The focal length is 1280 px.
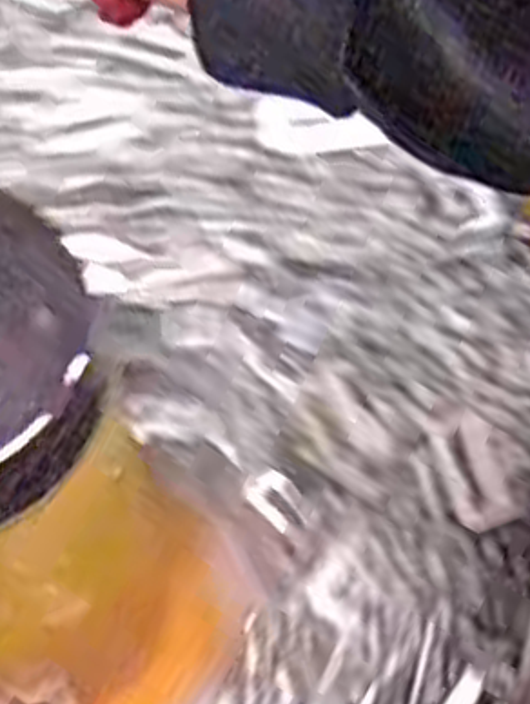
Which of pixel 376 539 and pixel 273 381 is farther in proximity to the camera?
pixel 273 381

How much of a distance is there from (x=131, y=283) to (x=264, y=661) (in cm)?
22.8

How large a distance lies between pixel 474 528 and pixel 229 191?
0.785 feet

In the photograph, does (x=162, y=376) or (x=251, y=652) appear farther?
(x=162, y=376)

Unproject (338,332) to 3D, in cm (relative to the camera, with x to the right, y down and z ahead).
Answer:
(4.0, -1.0, 69.6)

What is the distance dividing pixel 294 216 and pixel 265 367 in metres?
0.084

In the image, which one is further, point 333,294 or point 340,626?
point 333,294

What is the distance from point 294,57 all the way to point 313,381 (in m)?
0.345

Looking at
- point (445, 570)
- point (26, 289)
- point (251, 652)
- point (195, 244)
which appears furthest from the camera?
point (195, 244)

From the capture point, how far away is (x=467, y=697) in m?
0.561

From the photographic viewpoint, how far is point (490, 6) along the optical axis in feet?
1.099

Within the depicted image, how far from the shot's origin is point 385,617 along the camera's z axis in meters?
0.595

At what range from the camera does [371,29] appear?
359mm

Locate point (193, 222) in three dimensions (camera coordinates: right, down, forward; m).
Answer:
(-0.039, -0.071, 0.733)

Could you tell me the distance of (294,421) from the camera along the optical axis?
2.330 ft

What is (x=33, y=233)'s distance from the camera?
21.67 inches

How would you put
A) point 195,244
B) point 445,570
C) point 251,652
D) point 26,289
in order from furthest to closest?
point 195,244 > point 251,652 > point 445,570 > point 26,289

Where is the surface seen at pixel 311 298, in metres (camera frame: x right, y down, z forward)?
(0.026, -0.029, 0.712)

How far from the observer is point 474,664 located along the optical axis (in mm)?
571

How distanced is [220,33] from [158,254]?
1.181ft

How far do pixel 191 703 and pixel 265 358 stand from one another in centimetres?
20.1

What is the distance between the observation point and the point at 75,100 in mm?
755

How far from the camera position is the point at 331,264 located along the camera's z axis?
0.706 meters
